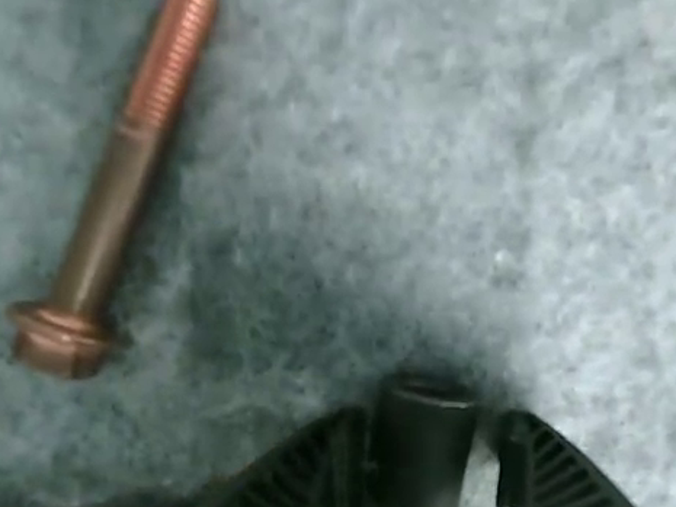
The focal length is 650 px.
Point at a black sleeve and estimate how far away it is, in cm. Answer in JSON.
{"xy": [412, 503], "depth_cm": 10.6}
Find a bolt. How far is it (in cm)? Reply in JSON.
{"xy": [114, 198], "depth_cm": 11.4}
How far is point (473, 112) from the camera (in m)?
0.113
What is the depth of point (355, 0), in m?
0.113
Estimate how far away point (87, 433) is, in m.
0.126
